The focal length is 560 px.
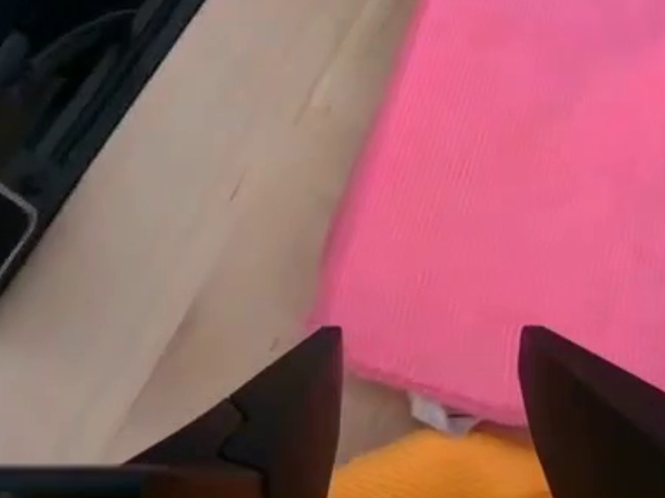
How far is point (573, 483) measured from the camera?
0.080m

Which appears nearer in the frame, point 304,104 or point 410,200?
point 410,200

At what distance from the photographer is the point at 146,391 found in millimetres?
179

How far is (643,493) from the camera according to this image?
63mm

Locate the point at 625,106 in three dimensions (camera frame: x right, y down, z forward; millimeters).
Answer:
(109, -53, 198)

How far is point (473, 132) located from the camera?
19.5cm

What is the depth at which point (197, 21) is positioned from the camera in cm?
22.1

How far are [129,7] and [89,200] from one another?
79 millimetres

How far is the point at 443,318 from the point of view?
0.175 m

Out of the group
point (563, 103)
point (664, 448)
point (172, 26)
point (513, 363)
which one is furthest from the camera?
point (172, 26)

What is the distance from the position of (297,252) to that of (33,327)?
0.086m

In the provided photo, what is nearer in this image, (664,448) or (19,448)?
(664,448)

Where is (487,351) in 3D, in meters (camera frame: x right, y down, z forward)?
(0.048, 0.032, 0.172)

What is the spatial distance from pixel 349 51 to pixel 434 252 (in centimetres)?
8.8

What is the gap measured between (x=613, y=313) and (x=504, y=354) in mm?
40

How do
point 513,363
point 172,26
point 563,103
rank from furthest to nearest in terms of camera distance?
point 172,26, point 563,103, point 513,363

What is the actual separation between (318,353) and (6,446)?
13.3cm

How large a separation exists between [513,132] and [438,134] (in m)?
0.027

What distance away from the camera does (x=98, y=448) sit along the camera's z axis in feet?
0.572

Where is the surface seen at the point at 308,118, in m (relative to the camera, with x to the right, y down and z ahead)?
(-0.008, -0.047, 0.207)

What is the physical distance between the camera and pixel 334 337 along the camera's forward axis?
0.100 metres

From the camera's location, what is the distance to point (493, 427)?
0.168 meters

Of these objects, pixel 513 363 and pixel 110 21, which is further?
pixel 110 21
